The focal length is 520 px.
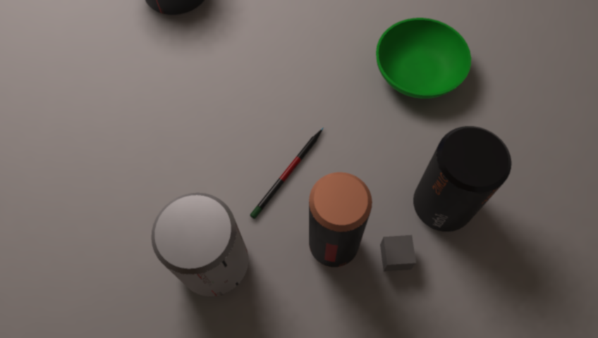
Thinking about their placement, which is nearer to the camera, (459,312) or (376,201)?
(459,312)

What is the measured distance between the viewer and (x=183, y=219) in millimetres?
452

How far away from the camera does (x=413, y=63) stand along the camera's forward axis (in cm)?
64.2

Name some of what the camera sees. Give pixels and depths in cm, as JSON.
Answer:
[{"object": "can", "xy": [200, 243], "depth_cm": 44.3}, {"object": "pen", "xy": [285, 175], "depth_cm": 57.9}]

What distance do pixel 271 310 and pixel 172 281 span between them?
0.356 ft

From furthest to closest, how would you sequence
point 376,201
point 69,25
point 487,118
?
1. point 69,25
2. point 487,118
3. point 376,201

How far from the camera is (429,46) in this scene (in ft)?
2.123

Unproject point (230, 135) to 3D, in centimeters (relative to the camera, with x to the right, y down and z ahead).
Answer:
(-8.0, -3.9, 60.9)

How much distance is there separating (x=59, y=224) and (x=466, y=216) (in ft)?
1.414

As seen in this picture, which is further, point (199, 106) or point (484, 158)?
point (199, 106)

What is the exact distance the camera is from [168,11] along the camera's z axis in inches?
26.44

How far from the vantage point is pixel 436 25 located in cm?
63.4

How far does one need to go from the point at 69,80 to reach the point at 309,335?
0.425 meters

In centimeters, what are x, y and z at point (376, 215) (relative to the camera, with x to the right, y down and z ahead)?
(8.4, 5.0, 56.6)

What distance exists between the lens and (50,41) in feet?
2.198

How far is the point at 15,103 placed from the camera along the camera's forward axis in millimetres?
632

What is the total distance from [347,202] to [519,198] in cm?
24.7

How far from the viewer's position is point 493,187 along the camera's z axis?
449 mm
